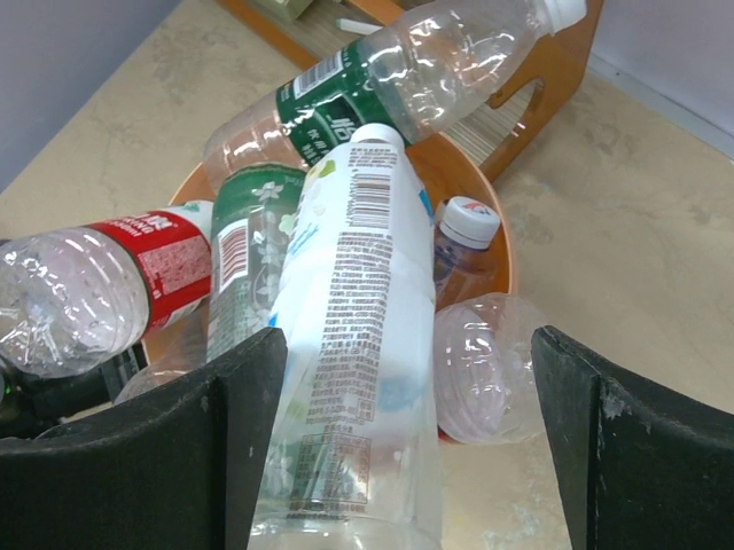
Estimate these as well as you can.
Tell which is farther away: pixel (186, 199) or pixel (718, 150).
pixel (718, 150)
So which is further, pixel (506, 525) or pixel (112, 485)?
pixel (506, 525)
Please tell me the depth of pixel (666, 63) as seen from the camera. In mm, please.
483 millimetres
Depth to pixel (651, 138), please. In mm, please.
505 millimetres
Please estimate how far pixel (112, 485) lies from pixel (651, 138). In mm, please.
581 millimetres
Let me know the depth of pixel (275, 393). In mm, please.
142 millimetres
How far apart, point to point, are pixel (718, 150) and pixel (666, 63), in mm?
106 millimetres
